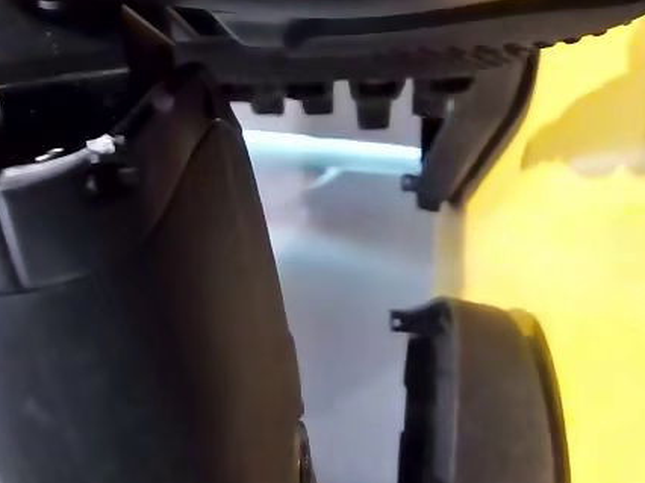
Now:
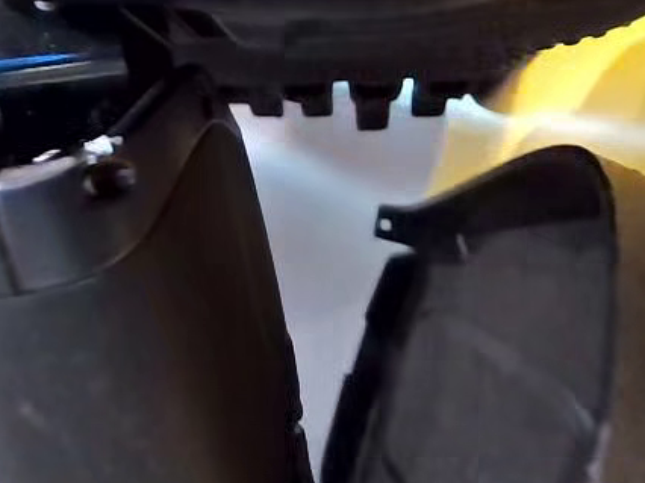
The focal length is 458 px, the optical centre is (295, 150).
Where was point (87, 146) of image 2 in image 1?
on the gripper
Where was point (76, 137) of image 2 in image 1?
on the gripper
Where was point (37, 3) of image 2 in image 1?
on the gripper
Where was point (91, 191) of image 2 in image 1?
on the gripper
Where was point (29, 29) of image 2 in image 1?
on the gripper
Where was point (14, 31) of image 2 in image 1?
on the gripper
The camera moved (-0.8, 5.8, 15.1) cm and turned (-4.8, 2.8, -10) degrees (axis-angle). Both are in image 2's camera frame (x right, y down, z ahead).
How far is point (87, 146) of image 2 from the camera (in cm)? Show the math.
Match in image 1: it moves with the camera, so can't triangulate
Estimated depth ~ 4.9 cm
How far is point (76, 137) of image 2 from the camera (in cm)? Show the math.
Match in image 1: it moves with the camera, so can't triangulate
Estimated depth ~ 7.0 cm
